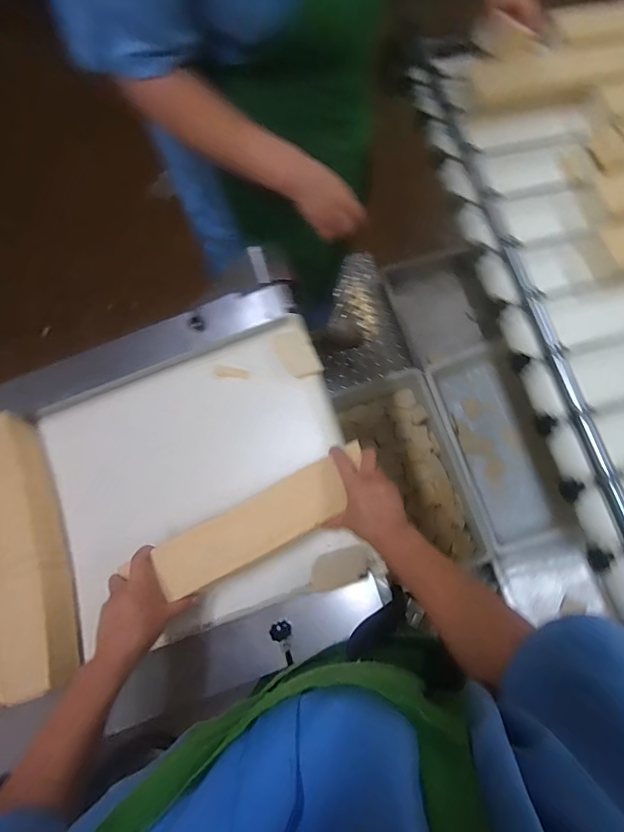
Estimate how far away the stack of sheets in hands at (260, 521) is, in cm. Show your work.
Edges: (158, 581), (343, 483)
Physical size ≈ 27.3 cm
Size in the image = √((343 - 158)² + (581 - 483)²) = 209 px
Focal length ≈ 430 px
Depth = focal length · physical size / size in the image = 430 · 27.3 / 209 = 56.2 cm
